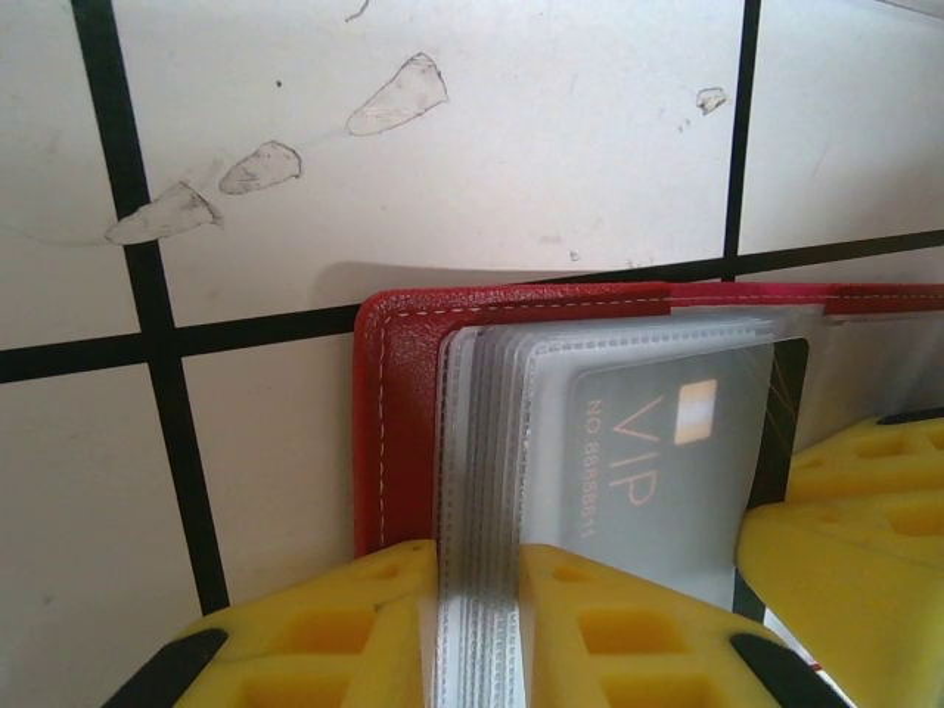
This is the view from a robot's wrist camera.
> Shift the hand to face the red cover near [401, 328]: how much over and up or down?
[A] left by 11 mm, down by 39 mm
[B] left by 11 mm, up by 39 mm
B
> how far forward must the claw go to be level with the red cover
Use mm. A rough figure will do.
8 mm.
